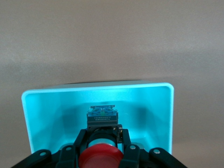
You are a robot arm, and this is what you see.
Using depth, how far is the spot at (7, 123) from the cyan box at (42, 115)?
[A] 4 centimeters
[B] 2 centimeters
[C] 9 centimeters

C

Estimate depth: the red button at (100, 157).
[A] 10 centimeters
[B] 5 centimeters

A

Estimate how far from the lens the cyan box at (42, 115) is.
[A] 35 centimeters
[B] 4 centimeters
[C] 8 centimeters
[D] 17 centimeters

D

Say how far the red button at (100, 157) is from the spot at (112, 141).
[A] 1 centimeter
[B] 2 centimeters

B

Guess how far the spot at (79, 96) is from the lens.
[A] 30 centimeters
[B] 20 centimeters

B

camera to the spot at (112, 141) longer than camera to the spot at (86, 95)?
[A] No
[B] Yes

A

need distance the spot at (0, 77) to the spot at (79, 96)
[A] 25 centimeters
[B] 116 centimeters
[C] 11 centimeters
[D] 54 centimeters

C

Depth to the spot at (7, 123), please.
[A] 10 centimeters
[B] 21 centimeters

B

